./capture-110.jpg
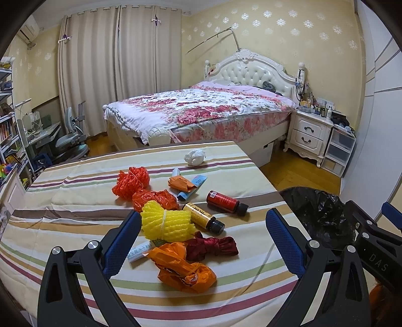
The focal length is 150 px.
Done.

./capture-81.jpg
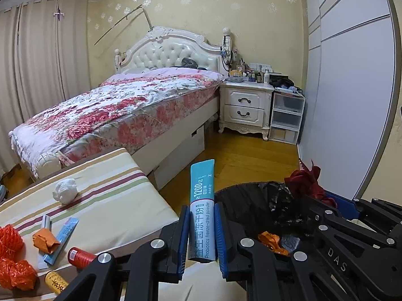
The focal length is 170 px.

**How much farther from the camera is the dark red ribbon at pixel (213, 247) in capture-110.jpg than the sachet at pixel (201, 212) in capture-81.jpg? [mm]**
66 mm.

